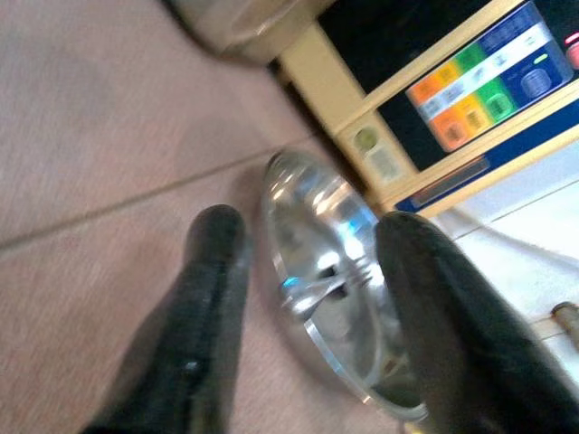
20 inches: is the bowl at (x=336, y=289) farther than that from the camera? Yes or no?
no

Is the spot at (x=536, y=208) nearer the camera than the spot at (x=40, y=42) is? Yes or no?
no

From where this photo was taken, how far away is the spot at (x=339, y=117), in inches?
13.0

